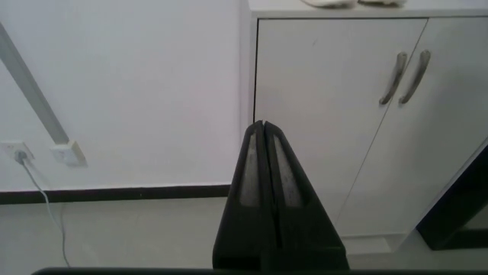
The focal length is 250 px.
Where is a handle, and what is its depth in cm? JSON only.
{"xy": [402, 56], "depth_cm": 34.5}
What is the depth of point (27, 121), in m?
0.644
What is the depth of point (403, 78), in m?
0.373
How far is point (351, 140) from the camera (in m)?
0.446
